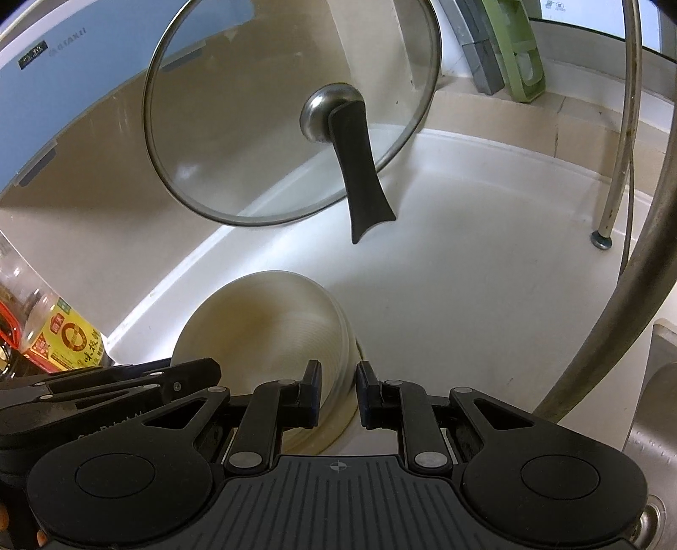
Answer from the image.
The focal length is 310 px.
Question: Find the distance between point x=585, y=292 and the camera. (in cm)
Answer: 23.5

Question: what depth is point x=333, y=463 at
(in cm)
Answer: 5.6

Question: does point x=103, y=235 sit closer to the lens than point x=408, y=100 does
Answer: yes

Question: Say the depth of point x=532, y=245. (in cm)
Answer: 28.8

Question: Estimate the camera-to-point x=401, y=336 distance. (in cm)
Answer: 27.2

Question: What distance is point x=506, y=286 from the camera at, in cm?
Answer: 26.9

